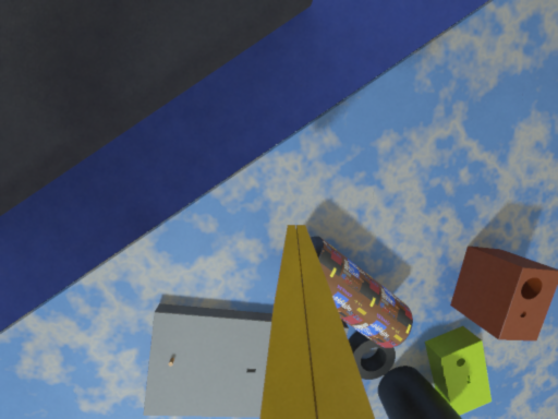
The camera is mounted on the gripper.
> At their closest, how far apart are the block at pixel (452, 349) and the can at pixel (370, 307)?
About 8.2 cm.
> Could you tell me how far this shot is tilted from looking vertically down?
About 14°.
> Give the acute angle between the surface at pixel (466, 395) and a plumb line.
About 90°.
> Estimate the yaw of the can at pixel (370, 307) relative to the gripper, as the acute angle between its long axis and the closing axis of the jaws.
About 40°.
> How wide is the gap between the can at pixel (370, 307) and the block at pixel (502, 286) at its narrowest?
About 8.2 cm.
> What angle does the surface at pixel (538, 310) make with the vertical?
About 90°.
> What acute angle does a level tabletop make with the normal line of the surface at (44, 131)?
About 0°.
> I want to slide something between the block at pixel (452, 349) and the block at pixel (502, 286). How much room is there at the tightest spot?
About 2.7 cm.
